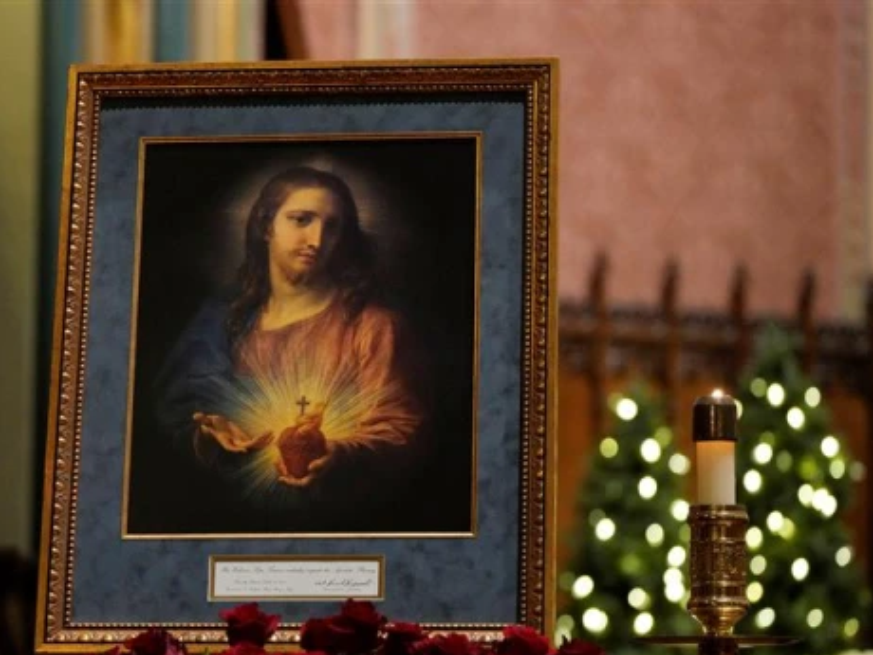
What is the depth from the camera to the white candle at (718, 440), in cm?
234.2
